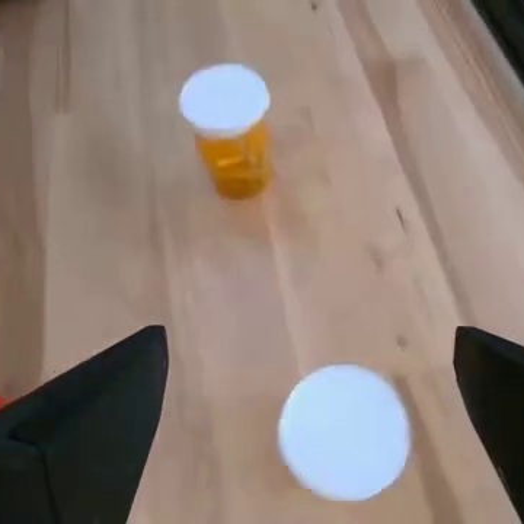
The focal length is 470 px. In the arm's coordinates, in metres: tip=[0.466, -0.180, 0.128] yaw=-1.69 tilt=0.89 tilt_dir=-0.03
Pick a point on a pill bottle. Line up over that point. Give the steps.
Pill bottle: at (342, 434)
Where the gripper would land: (325, 410)
Offset right in the image ≈ 0.005 m
Offset up in the image ≈ -0.008 m
Image right, in the arm's axes = (cos(yaw), sin(yaw)) = (cos(-1.69), sin(-1.69)) = (-0.119, -0.993)
Image up, in the arm's axes = (-sin(yaw), cos(yaw)) = (0.993, -0.119)
Move = offset right × image right + offset up × image up = 0.005 × (-0.119, -0.993) + (-0.008) × (0.993, -0.119) = (-0.009, -0.004) m
New position = tip + move = (0.466, -0.180) + (-0.009, -0.004) = (0.457, -0.184) m
Distance to move = √((-0.009)² + (-0.004)²) = 0.010 m
Lined up already (within 0.02 m)? 0.010 < 0.02, so yes
